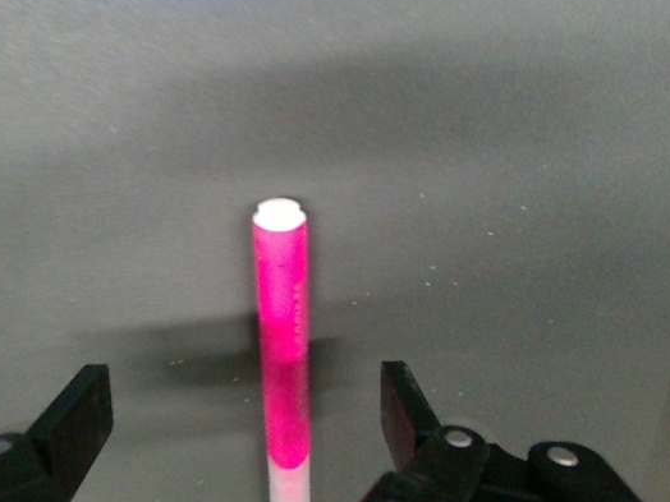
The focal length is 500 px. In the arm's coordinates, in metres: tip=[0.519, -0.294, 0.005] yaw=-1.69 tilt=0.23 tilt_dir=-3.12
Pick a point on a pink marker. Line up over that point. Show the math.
Pink marker: at (279, 221)
Where the gripper would land: (248, 372)
Offset right in the picture ≈ 0.012 m
Offset up in the picture ≈ 0.061 m
Picture right, in the arm's axes = (cos(yaw), sin(yaw)) = (cos(-1.69), sin(-1.69)) = (-0.119, -0.993)
Picture up, in the arm's axes = (-sin(yaw), cos(yaw)) = (0.993, -0.119)
Move = offset right · picture right + offset up · picture up = 0.012 · (-0.119, -0.993) + 0.061 · (0.993, -0.119) = (0.059, -0.019) m
Target = tip + move = (0.519, -0.294) + (0.059, -0.019) = (0.578, -0.313) m
Length of the move = √(0.059² + (-0.019)²) = 0.062 m
Lined up already (within 0.02 m)? 0.062 ≥ 0.02, so no
